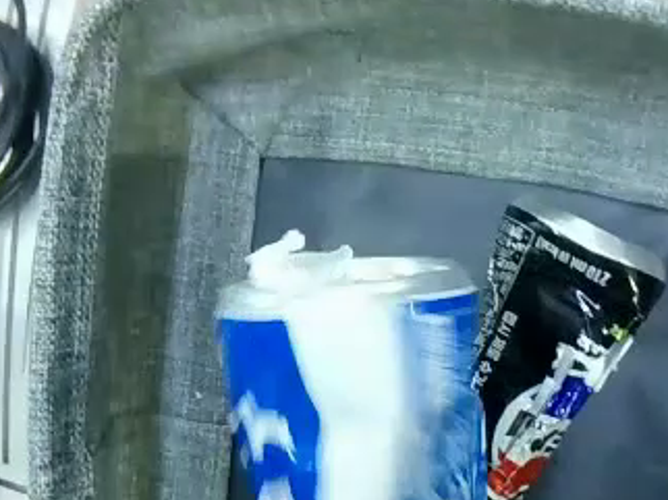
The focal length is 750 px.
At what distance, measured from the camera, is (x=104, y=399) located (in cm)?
23.6

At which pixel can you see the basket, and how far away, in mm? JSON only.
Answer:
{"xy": [108, 262], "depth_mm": 229}

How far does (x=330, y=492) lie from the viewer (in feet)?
0.402

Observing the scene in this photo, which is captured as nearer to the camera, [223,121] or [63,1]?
[223,121]

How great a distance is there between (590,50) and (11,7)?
39.5 centimetres

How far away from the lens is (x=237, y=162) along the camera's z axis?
0.258 metres

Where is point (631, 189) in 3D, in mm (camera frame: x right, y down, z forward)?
(93, -21, 224)

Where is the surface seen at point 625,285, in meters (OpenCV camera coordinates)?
(0.073, 0.007, 0.179)

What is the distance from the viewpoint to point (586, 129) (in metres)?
0.225

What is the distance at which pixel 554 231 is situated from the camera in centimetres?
18.4

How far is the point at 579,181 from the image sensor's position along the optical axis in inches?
9.01

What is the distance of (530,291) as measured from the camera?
7.44 inches

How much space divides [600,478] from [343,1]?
0.169 metres

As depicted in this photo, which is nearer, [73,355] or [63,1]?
[73,355]

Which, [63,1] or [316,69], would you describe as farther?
[63,1]

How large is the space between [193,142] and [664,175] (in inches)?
6.20

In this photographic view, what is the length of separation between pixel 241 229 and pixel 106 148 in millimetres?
63

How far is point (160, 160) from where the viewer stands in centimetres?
24.8
